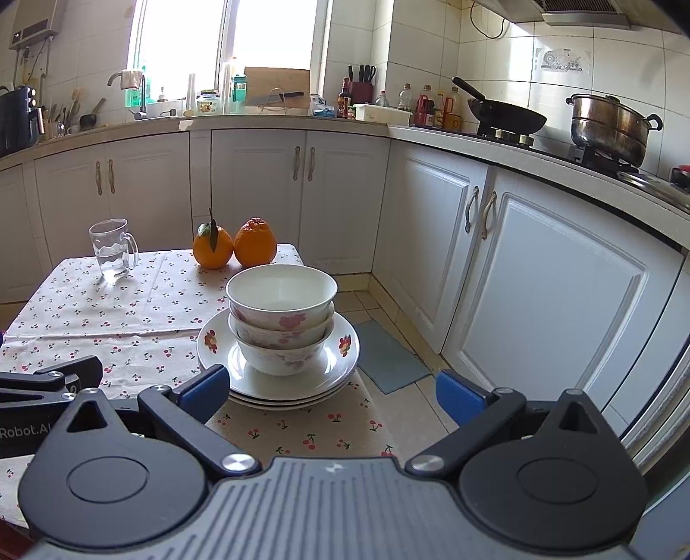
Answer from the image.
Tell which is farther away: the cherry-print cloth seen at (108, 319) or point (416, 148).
Point (416, 148), I'd say.
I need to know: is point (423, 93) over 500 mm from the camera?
Yes
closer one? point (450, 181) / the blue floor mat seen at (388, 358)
Closer: point (450, 181)
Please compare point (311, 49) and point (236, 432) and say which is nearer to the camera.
That would be point (236, 432).
